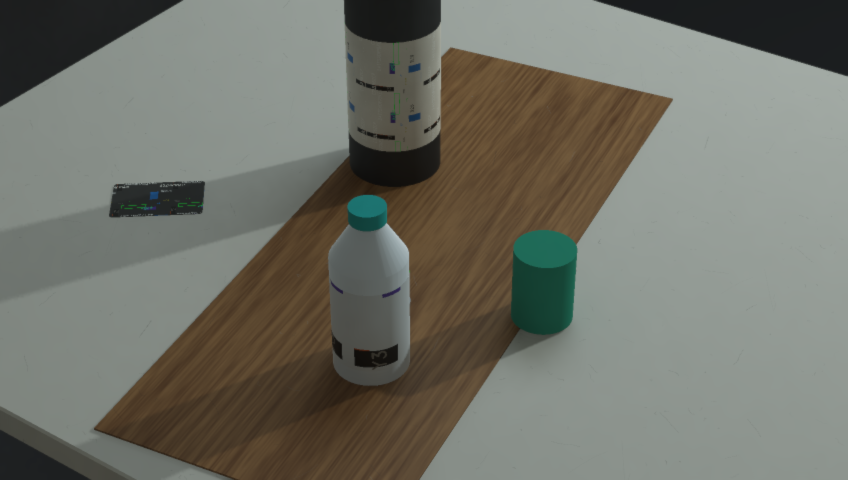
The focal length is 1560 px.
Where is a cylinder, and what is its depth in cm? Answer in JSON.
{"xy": [543, 282], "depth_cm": 127.2}
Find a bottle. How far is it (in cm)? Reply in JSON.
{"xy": [369, 297], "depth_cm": 120.0}
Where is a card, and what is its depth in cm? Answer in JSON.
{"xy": [157, 199], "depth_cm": 146.7}
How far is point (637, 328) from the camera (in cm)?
131.4
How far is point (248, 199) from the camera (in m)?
1.468
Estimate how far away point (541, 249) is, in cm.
128.3
